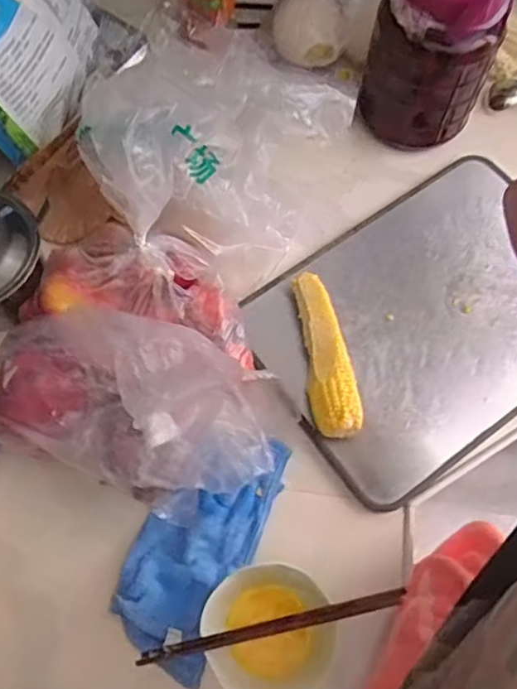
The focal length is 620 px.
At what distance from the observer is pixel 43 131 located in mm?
755

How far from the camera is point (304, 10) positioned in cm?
83.1

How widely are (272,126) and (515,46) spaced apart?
40.7 cm

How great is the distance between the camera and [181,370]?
548mm

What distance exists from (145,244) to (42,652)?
0.428 m

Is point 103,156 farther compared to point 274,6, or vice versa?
point 274,6

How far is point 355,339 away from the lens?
2.373 feet

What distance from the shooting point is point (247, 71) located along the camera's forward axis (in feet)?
2.339

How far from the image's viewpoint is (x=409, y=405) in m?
0.685

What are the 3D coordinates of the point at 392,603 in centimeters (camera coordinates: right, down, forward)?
(12.3, 23.8, 57.4)

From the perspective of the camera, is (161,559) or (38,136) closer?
(161,559)

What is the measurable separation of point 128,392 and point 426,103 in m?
0.492

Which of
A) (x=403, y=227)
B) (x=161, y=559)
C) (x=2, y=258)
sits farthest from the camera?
(x=403, y=227)

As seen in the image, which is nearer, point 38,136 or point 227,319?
point 227,319

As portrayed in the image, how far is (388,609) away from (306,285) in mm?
347

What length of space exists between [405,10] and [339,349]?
0.378 meters

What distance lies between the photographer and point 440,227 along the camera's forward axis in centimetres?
77.6

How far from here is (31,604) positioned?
63.6 cm

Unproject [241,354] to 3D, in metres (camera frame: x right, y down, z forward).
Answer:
(-0.019, 0.011, 0.677)

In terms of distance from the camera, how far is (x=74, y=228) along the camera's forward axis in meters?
0.776

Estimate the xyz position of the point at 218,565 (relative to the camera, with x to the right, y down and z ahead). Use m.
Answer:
(-0.041, 0.225, 0.630)

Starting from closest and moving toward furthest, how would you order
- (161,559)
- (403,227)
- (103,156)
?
(103,156)
(161,559)
(403,227)

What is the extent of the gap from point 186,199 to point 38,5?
1.049 ft
